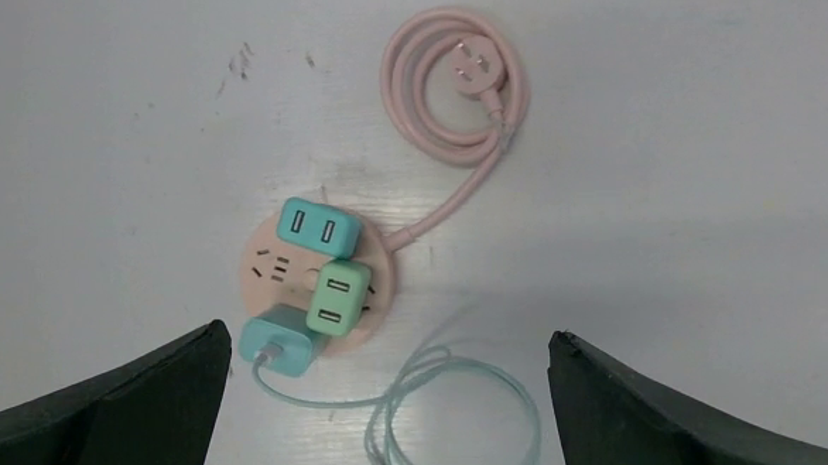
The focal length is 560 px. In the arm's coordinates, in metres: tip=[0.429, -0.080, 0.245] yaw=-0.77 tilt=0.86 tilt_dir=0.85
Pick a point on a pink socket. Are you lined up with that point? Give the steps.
Pink socket: at (262, 272)
Spot straight below the gripper: (423, 292)
Offset right in the picture ≈ -0.105 m
Offset up in the picture ≈ 0.014 m
Picture right, in the arm's axes = (cos(yaw), sin(yaw)) = (cos(-0.77), sin(-0.77)) = (0.718, -0.696)
Picture up, in the arm's axes = (-sin(yaw), cos(yaw)) = (0.696, 0.718)
Move = offset right × picture right + offset up × picture up = -0.105 × (0.718, -0.696) + 0.014 × (0.696, 0.718) = (-0.066, 0.083) m
Goal = tip + move = (0.429, -0.080) + (-0.066, 0.083) = (0.363, 0.003) m
Length of the move = √((-0.066)² + 0.083²) = 0.106 m
Lined up (within 0.02 m)? 0.106 ≥ 0.02, so no
